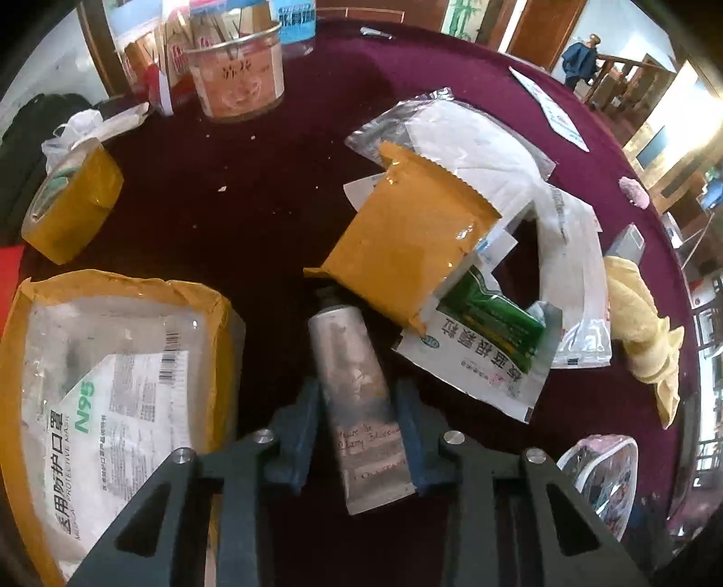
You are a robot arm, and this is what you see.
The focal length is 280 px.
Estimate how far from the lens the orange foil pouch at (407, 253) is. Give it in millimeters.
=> ~111 millimeters
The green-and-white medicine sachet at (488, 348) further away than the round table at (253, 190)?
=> no
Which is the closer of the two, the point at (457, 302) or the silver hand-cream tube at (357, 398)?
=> the silver hand-cream tube at (357, 398)
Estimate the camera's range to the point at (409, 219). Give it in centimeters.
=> ~11.0 centimeters
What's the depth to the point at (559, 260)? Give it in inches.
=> ~5.1 inches
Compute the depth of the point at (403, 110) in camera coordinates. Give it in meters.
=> ~0.181 meters
